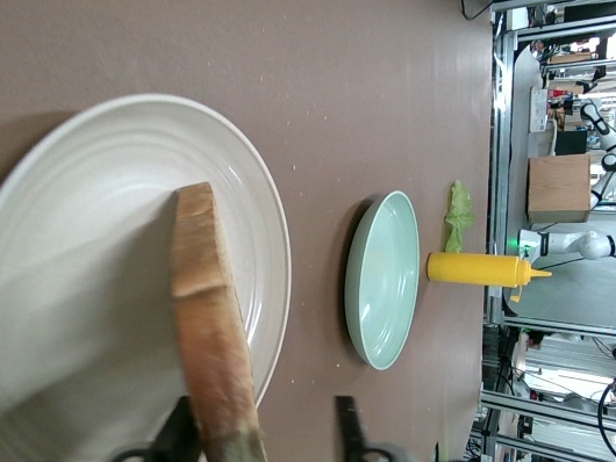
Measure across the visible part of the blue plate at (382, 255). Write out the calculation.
Actual size ≈ 18.9 cm
Edges: (374, 366), (389, 194)
Apparent size = √((389 − 374)² + (366 − 194)²) = 173 px
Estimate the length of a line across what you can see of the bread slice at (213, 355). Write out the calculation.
Actual size ≈ 1.9 cm
Edges: (183, 361), (248, 349)
Apparent size = √((248 − 183)² + (361 − 349)²) = 66 px
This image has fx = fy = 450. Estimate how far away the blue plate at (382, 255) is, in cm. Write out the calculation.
Depth = focal length × actual size / apparent size = 450 × 18.9 / 173 = 49.2 cm
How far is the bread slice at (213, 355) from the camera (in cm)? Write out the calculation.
Depth = focal length × actual size / apparent size = 450 × 1.9 / 66 = 13.0 cm
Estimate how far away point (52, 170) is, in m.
0.175
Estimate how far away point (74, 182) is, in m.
0.185
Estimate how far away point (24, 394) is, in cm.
16.7
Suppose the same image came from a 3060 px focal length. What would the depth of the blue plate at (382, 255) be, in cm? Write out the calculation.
Depth = focal length × actual size / apparent size = 3060 × 18.9 / 173 = 334.3 cm
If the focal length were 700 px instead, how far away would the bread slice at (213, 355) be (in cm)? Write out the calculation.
Depth = focal length × actual size / apparent size = 700 × 1.9 / 66 = 20.2 cm
